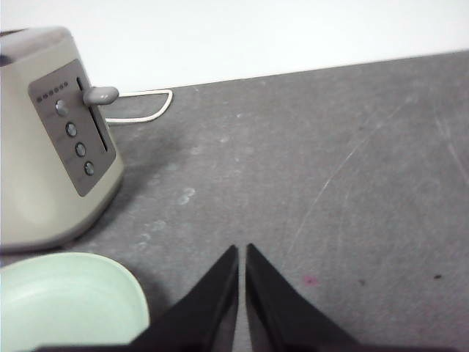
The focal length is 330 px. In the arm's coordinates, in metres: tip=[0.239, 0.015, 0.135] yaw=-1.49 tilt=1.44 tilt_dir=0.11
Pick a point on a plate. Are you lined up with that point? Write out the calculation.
Plate: pixel (67, 301)
Where the gripper would land if lowered vertically: below the image
Error right in the image ~ -0.168 m
Error up in the image ~ 0.097 m
Image right, in the arm's axes = (cos(yaw), sin(yaw)) = (cos(-1.49), sin(-1.49)) = (0.081, -0.997)
Image up, in the arm's axes = (-sin(yaw), cos(yaw)) = (0.997, 0.081)
Move = error right * image right + error up * image up = -0.168 * (0.081, -0.997) + 0.097 * (0.997, 0.081) = (0.083, 0.175) m
Target = tip + move = (0.239, 0.015) + (0.083, 0.175) = (0.322, 0.190) m
Length of the move = sqrt(0.083**2 + 0.175**2) = 0.194 m
Lined up (within 0.02 m)? 0.194 >= 0.02, so no
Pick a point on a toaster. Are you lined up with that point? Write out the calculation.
Toaster: pixel (44, 169)
Where the gripper would land if lowered vertically: below the image
Error right in the image ~ -0.173 m
Error up in the image ~ 0.157 m
Image right, in the arm's axes = (cos(yaw), sin(yaw)) = (cos(-1.49), sin(-1.49)) = (0.081, -0.997)
Image up, in the arm's axes = (-sin(yaw), cos(yaw)) = (0.997, 0.081)
Move = error right * image right + error up * image up = -0.173 * (0.081, -0.997) + 0.157 * (0.997, 0.081) = (0.143, 0.185) m
Target = tip + move = (0.239, 0.015) + (0.143, 0.185) = (0.382, 0.200) m
Length of the move = sqrt(0.143**2 + 0.185**2) = 0.234 m
Lined up (within 0.02 m)? 0.234 >= 0.02, so no
